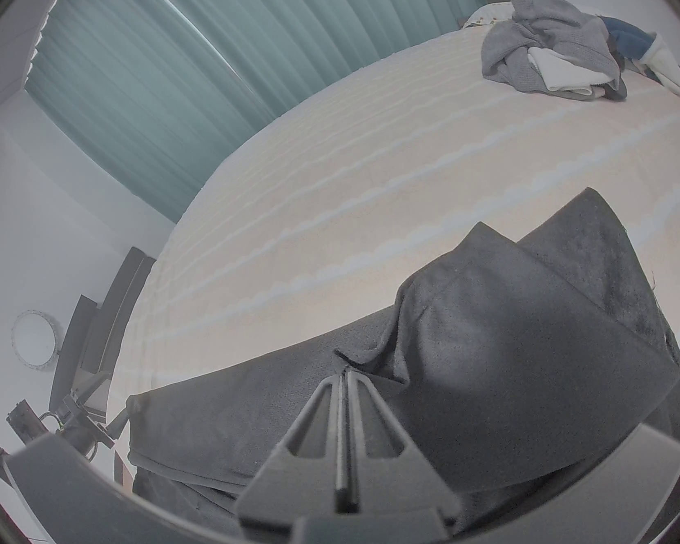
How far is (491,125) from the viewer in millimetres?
173

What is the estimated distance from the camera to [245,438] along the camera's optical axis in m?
0.130

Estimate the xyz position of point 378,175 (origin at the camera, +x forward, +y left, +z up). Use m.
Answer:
(0.223, -0.044, 0.108)

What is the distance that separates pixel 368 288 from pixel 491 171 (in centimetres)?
14.9

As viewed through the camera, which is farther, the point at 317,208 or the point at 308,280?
the point at 317,208

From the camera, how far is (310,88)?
3.349ft

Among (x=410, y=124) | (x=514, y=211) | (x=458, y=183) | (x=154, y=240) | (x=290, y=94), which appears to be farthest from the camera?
(x=154, y=240)

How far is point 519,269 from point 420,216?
0.297 feet

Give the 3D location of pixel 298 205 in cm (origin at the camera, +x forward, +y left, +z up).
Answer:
(28.0, 5.7, 9.1)

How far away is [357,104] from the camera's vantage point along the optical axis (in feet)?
1.332

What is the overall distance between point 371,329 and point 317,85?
1.460 metres

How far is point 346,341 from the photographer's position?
0.128m

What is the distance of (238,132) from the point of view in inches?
48.10

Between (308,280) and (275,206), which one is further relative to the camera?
(275,206)

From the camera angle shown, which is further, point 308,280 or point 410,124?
point 410,124

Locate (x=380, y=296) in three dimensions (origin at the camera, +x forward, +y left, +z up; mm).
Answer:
(150, -29, -17)

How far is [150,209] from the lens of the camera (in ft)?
5.902

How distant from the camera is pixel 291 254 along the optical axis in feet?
0.750

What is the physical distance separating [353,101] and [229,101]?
1.196 metres

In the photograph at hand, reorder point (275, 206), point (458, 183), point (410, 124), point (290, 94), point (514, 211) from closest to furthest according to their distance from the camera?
point (514, 211)
point (458, 183)
point (410, 124)
point (275, 206)
point (290, 94)

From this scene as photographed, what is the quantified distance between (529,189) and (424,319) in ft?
0.442

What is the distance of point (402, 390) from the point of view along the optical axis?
0.322 feet

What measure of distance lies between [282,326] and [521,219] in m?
0.208
